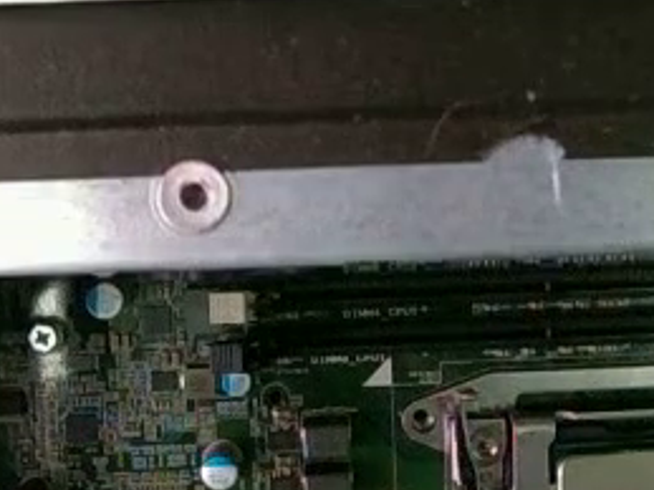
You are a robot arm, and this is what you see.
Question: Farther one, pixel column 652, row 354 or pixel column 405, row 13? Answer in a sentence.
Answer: Ranking pixel column 652, row 354 and pixel column 405, row 13 by depth, the farther comes out as pixel column 652, row 354.

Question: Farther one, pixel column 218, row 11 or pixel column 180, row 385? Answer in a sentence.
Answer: Ranking pixel column 218, row 11 and pixel column 180, row 385 by depth, the farther comes out as pixel column 180, row 385.

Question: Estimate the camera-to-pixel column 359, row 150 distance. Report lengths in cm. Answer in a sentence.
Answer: Along the camera's viewing axis, pixel column 359, row 150 is 6.8 cm out.

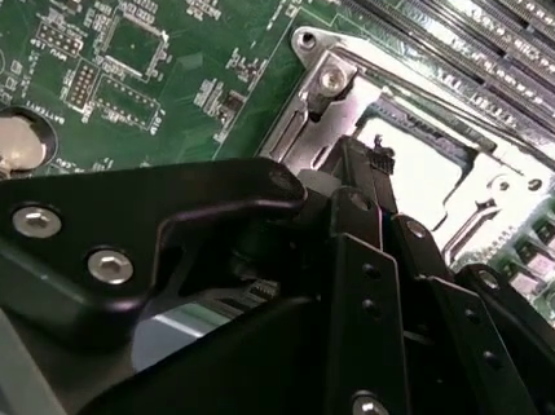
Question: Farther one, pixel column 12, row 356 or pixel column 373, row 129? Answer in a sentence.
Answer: Ranking pixel column 12, row 356 and pixel column 373, row 129 by depth, the farther comes out as pixel column 373, row 129.

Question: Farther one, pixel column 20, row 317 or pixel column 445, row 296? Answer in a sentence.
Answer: Ranking pixel column 20, row 317 and pixel column 445, row 296 by depth, the farther comes out as pixel column 445, row 296.

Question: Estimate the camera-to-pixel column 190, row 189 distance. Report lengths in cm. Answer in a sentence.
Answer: Along the camera's viewing axis, pixel column 190, row 189 is 9.7 cm out.

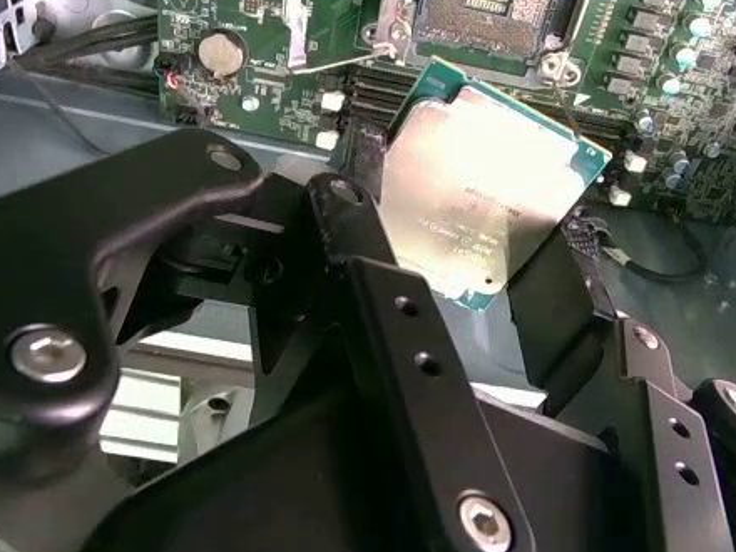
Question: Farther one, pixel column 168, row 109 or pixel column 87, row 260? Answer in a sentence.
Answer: Ranking pixel column 168, row 109 and pixel column 87, row 260 by depth, the farther comes out as pixel column 168, row 109.

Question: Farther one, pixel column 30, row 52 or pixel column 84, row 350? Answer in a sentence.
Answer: Ranking pixel column 30, row 52 and pixel column 84, row 350 by depth, the farther comes out as pixel column 30, row 52.

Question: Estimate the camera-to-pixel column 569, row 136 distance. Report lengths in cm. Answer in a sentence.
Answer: Along the camera's viewing axis, pixel column 569, row 136 is 13.7 cm out.

